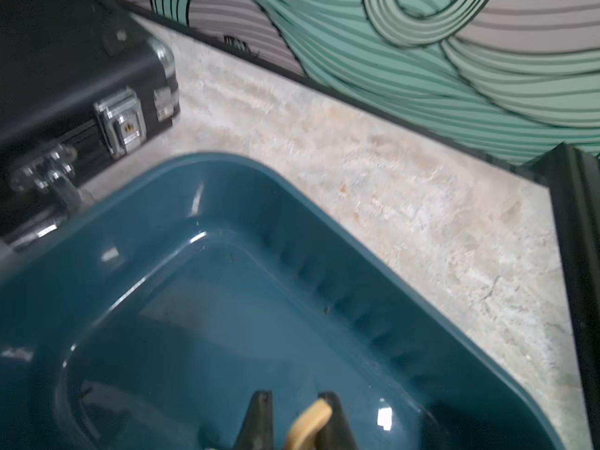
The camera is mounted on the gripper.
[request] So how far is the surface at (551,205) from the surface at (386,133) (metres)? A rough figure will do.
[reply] about 0.19 m
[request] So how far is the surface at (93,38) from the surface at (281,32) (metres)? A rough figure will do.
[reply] about 0.22 m
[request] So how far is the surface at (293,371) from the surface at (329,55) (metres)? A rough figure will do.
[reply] about 0.32 m
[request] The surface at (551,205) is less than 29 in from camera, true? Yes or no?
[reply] yes
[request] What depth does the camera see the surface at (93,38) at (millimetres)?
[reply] about 198 mm
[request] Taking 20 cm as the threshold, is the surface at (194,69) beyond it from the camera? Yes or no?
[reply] yes
